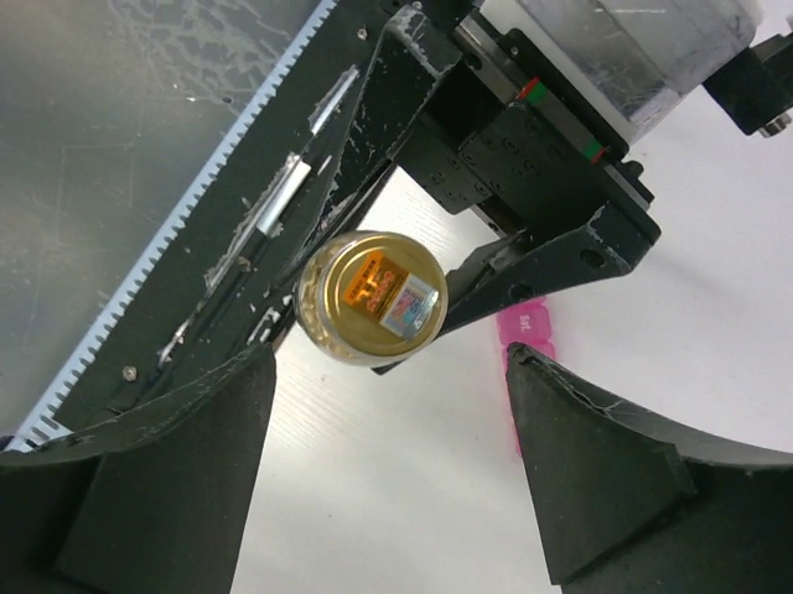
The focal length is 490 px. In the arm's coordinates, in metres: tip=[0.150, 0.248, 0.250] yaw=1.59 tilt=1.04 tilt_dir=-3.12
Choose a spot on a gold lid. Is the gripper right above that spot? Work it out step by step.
Gold lid: pixel (384, 293)
Going straight down, the gripper lands at: (390, 353)
Offset right in the picture: about -0.002 m
Offset up in the picture: about 0.017 m
Picture right, in the arm's axes = (cos(yaw), sin(yaw)) = (cos(1.59), sin(1.59)) = (-0.019, 1.000)
Picture up, in the arm's axes = (-sin(yaw), cos(yaw)) = (-1.000, -0.019)
Move = offset right * picture right + offset up * picture up = -0.002 * (-0.019, 1.000) + 0.017 * (-1.000, -0.019) = (-0.017, -0.002) m
Goal = tip + move = (0.150, 0.248) + (-0.017, -0.002) = (0.133, 0.246) m
Length of the move = sqrt((-0.017)^2 + (-0.002)^2) = 0.017 m
Lined up (within 0.02 m)? 0.017 < 0.02, so yes
